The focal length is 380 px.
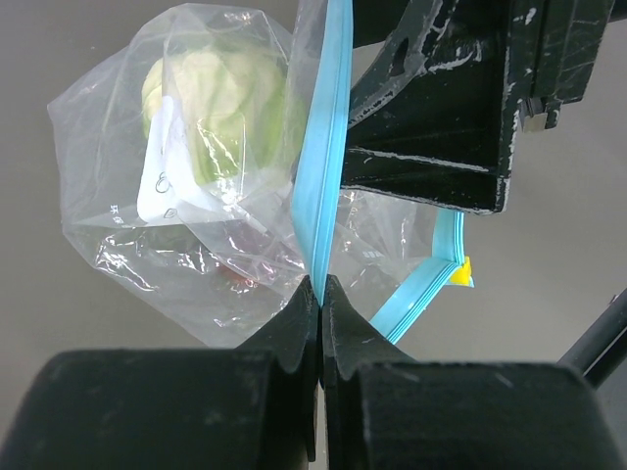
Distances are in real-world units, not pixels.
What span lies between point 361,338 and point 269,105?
17.0 centimetres

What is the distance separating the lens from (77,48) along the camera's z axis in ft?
0.90

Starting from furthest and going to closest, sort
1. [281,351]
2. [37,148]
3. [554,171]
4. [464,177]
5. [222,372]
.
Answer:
1. [554,171]
2. [37,148]
3. [464,177]
4. [281,351]
5. [222,372]

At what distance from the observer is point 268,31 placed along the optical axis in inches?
10.70

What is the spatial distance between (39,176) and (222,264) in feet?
0.49

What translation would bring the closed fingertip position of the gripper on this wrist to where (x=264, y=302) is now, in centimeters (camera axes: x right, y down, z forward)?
(-4.0, 2.8, 12.5)

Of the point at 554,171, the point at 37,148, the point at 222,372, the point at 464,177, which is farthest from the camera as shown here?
the point at 554,171

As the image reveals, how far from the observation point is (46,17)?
273 millimetres

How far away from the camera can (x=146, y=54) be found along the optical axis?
0.27 m

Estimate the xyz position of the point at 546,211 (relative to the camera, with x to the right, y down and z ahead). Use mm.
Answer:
(190, -20, 317)

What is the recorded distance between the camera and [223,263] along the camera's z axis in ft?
0.85

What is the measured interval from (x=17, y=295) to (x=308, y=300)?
26.3cm

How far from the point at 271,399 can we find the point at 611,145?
39.6 centimetres

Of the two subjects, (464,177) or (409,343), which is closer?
(464,177)

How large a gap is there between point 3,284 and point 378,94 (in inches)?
11.86

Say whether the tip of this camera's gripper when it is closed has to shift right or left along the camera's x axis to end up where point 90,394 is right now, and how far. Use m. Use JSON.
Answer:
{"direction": "left", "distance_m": 0.020}

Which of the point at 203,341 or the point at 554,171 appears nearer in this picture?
the point at 203,341

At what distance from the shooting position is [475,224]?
0.31 metres

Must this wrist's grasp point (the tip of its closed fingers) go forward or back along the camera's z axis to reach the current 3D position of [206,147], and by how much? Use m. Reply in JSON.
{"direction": "forward", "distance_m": 0.055}

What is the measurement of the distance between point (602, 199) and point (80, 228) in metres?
0.42

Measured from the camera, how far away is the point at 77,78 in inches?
10.84

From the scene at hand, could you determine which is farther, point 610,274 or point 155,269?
point 610,274

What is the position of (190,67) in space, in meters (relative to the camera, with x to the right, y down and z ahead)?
(-0.069, -0.092, 0.206)

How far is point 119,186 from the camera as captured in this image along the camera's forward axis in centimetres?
27.0

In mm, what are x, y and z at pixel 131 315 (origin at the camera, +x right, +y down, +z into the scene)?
(-137, 59, 279)

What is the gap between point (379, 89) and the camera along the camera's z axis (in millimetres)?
102

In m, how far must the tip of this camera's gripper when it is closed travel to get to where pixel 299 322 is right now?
0.05
